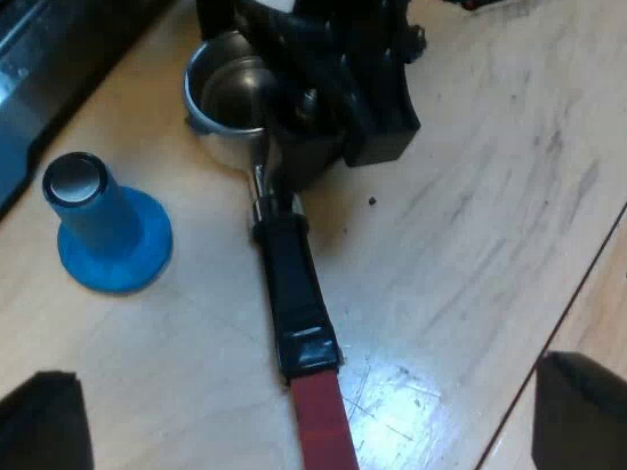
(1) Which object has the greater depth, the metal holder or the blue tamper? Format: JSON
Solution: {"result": "metal holder"}
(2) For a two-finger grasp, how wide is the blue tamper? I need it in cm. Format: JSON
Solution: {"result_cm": 4.7}
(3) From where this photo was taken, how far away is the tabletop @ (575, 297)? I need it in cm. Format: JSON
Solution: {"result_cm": 31.3}
